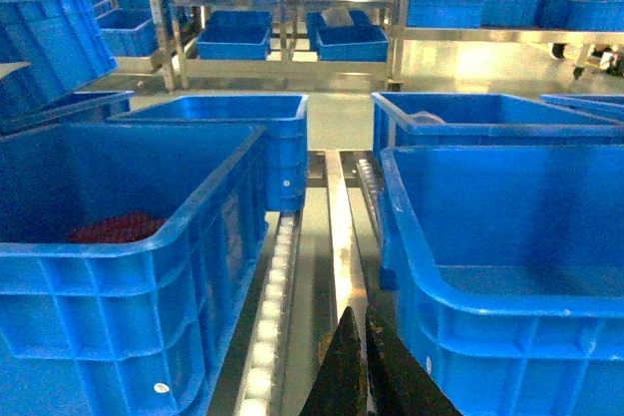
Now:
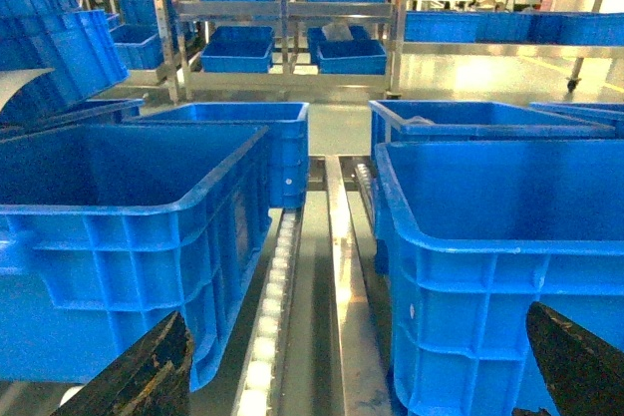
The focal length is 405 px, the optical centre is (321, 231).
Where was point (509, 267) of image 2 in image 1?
[551, 327]
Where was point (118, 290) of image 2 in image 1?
[85, 338]
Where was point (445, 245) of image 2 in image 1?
[475, 305]
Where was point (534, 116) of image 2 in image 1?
[548, 112]
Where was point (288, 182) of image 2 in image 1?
[286, 183]
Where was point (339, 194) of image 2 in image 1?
[339, 192]
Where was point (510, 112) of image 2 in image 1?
[522, 107]
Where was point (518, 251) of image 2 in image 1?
[567, 314]
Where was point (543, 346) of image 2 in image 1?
on the gripper
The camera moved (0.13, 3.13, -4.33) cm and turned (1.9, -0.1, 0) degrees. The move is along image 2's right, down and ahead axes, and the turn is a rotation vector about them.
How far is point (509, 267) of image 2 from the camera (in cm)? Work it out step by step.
Same point in image 1: (551, 327)
Lens distortion: small
With the camera's turn undone = (551, 327) rotated by (-1.9, 0.1, 0) degrees = (554, 341)
Shift in y = 341 − 267 = 74 px
Pixels from centre = 341 − 231 = 110 px
Depth = (focal length × move down − pixels from centre × move ahead) / shift = (405 × 3.13 − 110 × (-4.33)) / 74 = (1267.65 − (-476.3)) / 74 = 1743.95 / 74 = 23.6 cm
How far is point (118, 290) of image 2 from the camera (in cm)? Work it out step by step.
Same point in image 1: (85, 338)
Lens distortion: small
With the camera's turn undone = (85, 338) rotated by (-1.9, 0.1, 0) degrees = (84, 352)
Shift in y = 352 − 290 = 62 px
Pixels from centre = 352 − 231 = 121 px
Depth = (focal length × move down − pixels from centre × move ahead) / shift = (405 × 3.13 − 121 × (-4.33)) / 62 = (1267.65 − (-523.93)) / 62 = 1791.58 / 62 = 28.9 cm
